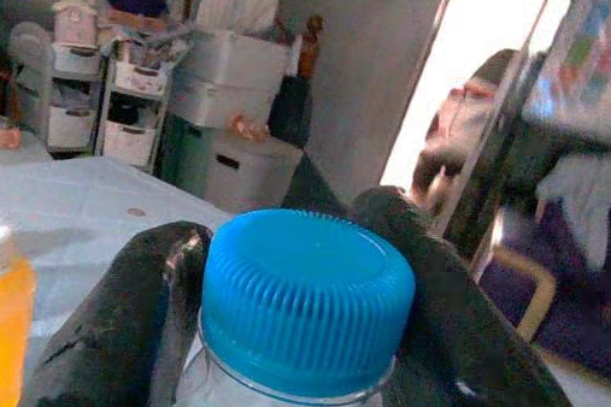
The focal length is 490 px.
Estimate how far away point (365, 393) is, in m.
0.072
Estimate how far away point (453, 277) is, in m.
0.072
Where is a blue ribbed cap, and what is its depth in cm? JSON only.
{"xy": [307, 298], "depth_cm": 6.5}
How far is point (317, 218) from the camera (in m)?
0.088
